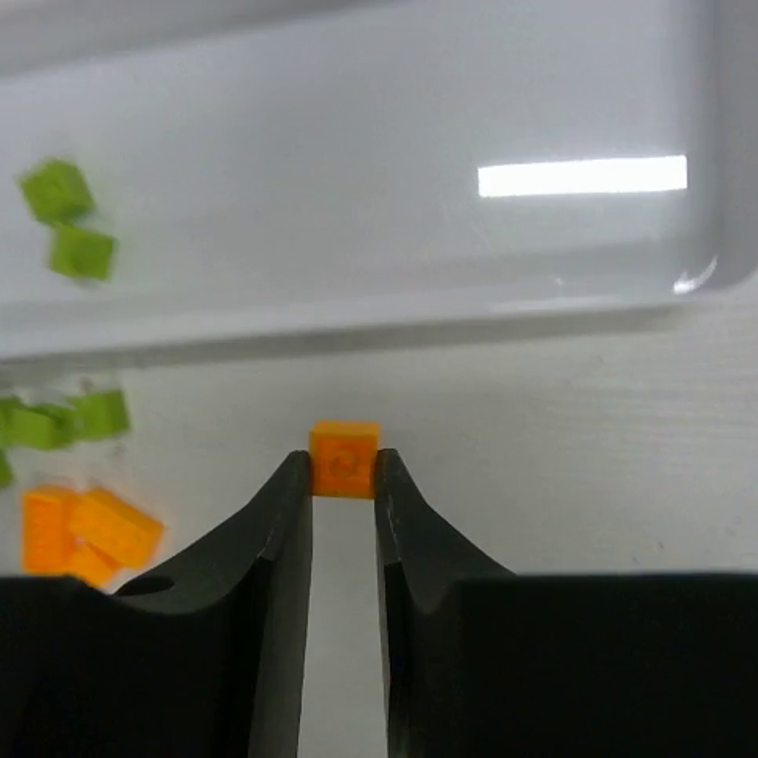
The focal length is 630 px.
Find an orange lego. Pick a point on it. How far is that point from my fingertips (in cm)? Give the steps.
Where the fingertips would meet: pixel (346, 464), depth ≈ 14.9 cm
Orange lego: pixel (341, 446), depth ≈ 14.4 cm
Ahead = object depth - fingertip depth = 14.4 - 14.9 = -0.5 cm
Right of the fingertips ≈ -0.1 cm
Down from the fingertips ≈ -0.5 cm
Straight-line distance = √(ahead² + right² + down²) = √((-0.5)² + (-0.1)² + (-0.5)²) = 0.7 cm
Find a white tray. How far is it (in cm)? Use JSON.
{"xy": [289, 158], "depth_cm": 19.8}
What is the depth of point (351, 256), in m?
0.198
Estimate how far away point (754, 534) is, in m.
0.183
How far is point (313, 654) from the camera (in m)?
0.221
